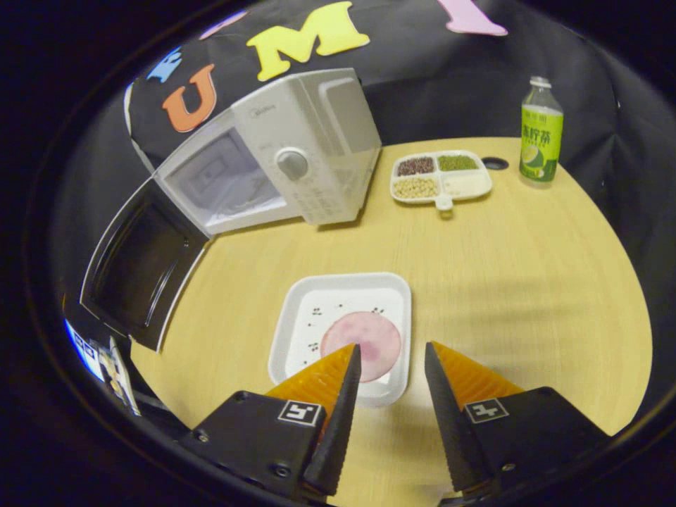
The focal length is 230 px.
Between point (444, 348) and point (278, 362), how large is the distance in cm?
17.8

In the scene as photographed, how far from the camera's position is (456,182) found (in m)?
0.29

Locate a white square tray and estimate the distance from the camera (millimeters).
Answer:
[310,310], 254 millimeters

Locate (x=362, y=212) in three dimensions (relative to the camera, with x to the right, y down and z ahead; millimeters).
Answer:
(36, -72, 341)

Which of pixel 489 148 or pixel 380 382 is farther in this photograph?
pixel 489 148

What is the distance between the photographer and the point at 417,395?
5.76 inches

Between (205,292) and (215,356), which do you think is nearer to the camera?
(215,356)

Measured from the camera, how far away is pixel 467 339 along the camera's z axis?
16.0cm

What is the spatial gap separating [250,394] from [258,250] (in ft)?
1.13

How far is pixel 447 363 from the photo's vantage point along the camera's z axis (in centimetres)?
10.0

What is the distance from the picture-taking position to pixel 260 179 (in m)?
0.44

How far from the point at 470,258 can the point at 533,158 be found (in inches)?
8.21

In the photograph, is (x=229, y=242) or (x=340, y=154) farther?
(x=229, y=242)

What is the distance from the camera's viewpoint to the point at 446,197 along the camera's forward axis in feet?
0.88

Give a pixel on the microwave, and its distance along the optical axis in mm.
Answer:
[282,155], 231 mm

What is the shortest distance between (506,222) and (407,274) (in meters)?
0.15

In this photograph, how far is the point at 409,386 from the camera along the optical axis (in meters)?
0.15

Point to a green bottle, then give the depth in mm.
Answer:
(541,134), 160 mm

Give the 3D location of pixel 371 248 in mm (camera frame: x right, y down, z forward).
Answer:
(42, -7, 283)

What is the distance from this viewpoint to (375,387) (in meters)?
0.17
